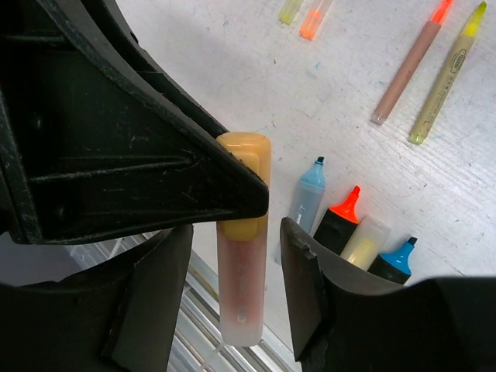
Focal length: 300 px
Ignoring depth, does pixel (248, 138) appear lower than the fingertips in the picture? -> No.
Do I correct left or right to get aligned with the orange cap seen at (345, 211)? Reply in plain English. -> Measured against the claw, the orange cap seen at (345, 211) lies right.
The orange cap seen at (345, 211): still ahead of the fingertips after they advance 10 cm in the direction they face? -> No.
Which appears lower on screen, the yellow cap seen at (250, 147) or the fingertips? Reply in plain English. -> In the photo, the fingertips appear lower than the yellow cap seen at (250, 147).
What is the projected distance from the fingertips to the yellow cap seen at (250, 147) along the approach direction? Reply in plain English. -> For the fingertips to be even with the yellow cap seen at (250, 147), the arm must advance 0.6 cm.
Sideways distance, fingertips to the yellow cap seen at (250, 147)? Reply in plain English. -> I need to move sideways to line up with the yellow cap seen at (250, 147), and the move is 0.7 cm to the right.
